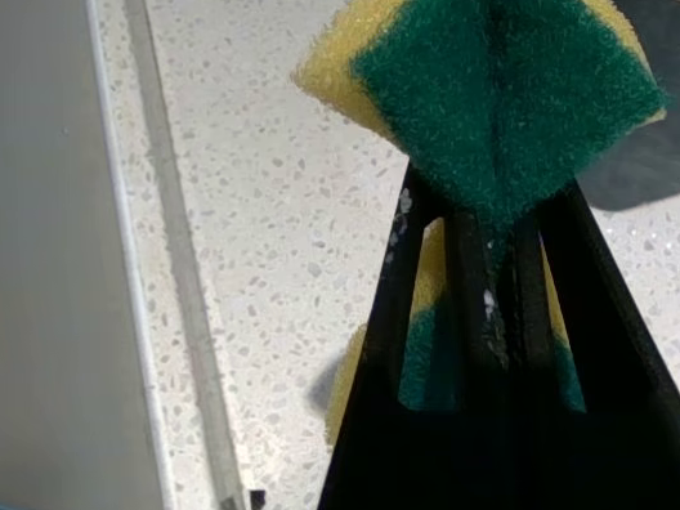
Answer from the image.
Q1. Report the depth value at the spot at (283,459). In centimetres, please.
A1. Approximately 30.8 cm.

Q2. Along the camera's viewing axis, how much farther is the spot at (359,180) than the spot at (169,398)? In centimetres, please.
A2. I'd say 8.2 cm.

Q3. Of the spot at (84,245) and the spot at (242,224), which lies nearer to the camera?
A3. The closer one is the spot at (84,245).

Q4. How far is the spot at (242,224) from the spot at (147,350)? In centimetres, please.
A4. About 8.6 cm.

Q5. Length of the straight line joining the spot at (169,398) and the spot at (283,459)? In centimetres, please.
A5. About 5.5 cm apart.

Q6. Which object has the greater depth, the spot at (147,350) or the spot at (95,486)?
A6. The spot at (147,350) is further away.

